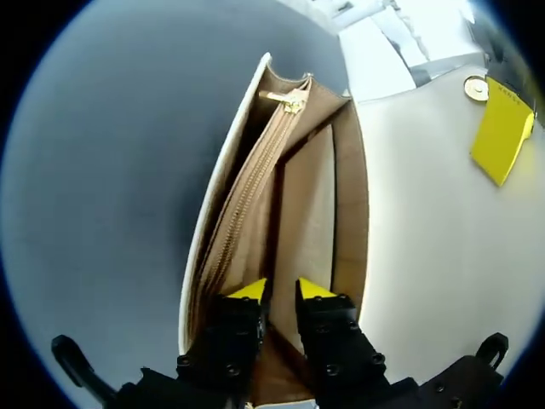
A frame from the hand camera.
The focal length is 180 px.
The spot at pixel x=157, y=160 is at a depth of 13.4 cm.
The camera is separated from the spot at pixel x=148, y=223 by 13.0 cm.
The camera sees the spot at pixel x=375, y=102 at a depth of 32.7 cm.
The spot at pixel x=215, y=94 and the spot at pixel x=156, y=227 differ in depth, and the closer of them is the spot at pixel x=156, y=227.
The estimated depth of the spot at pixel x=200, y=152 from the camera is 15.9 cm.
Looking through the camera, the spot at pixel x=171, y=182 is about 14.3 cm away.
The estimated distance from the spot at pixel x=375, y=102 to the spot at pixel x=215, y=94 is 36.2 cm.
